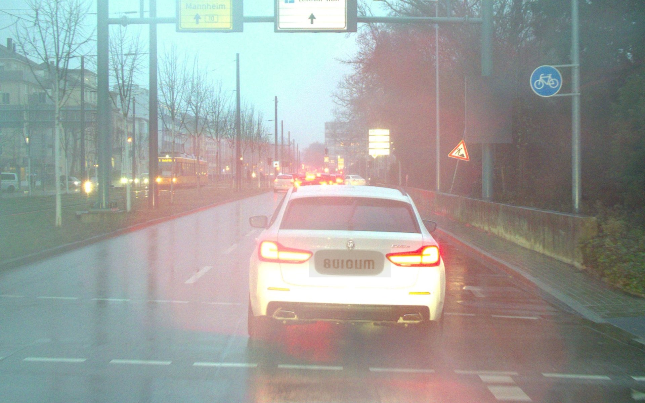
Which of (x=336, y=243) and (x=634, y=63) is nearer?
(x=336, y=243)

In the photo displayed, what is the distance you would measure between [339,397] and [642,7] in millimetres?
15158

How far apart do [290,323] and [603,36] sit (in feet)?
48.4

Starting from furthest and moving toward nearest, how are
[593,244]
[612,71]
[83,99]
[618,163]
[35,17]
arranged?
[83,99]
[35,17]
[612,71]
[618,163]
[593,244]

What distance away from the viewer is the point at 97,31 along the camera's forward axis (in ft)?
106

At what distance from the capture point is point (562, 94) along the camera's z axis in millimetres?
21816

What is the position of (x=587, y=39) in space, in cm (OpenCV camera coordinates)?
(503, -295, 2164)

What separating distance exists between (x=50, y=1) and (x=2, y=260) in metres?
14.5

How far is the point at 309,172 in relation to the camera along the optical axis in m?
9.80

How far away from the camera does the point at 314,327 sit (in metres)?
9.67

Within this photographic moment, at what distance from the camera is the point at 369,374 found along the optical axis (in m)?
9.62

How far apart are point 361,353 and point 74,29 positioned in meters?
20.3

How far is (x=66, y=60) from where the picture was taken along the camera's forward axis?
2792cm

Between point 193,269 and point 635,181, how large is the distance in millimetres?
11702

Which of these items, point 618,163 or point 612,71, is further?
point 612,71

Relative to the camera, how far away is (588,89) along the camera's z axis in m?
21.8

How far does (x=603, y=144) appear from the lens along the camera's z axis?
22677 millimetres

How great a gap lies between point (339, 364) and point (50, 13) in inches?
795

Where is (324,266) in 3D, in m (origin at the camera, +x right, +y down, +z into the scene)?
(0.03, 0.58, 9.73)

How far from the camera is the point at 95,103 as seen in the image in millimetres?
32511

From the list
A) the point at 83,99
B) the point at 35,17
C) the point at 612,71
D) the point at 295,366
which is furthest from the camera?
the point at 83,99

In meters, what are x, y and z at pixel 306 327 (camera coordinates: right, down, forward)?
(-0.12, 1.08, 9.66)

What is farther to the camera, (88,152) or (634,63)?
(88,152)
